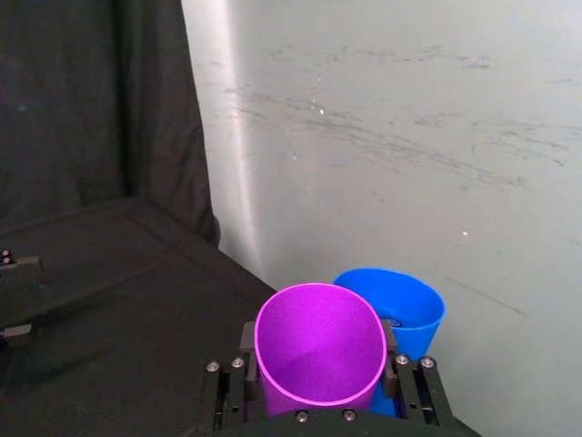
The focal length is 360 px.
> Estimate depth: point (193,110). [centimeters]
82 cm
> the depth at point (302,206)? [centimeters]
85 cm
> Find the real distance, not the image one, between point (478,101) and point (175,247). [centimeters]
51 cm
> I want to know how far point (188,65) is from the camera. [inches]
31 in
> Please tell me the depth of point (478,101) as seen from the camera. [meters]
0.48 m
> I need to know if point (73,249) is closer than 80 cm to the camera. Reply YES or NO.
YES
